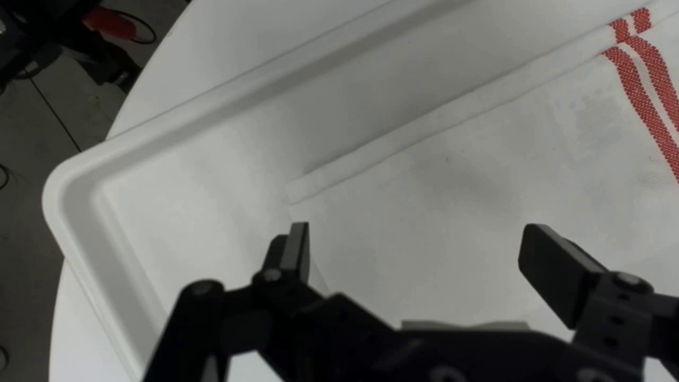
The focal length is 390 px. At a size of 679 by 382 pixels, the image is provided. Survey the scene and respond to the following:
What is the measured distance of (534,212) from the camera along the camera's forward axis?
249mm

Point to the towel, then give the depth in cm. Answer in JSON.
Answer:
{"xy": [455, 180], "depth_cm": 25.0}

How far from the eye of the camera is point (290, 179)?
256 mm

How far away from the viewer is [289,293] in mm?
108

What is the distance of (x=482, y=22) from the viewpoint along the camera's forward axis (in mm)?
243

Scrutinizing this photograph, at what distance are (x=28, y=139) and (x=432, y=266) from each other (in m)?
1.215

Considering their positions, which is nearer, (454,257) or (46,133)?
(454,257)

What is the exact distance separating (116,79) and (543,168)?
0.306 metres

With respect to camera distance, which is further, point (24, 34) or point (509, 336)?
point (24, 34)

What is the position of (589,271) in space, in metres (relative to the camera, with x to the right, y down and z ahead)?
(0.080, 0.026, 0.126)

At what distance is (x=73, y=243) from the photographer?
0.804ft

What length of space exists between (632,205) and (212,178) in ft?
0.883

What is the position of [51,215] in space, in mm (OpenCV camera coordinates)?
(-180, 14, 241)

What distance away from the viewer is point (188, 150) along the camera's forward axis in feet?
0.840

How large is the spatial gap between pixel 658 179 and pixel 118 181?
34.7 centimetres

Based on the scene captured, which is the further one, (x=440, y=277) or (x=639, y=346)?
(x=440, y=277)

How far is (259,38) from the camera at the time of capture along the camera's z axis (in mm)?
249

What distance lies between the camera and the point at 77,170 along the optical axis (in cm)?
23.5
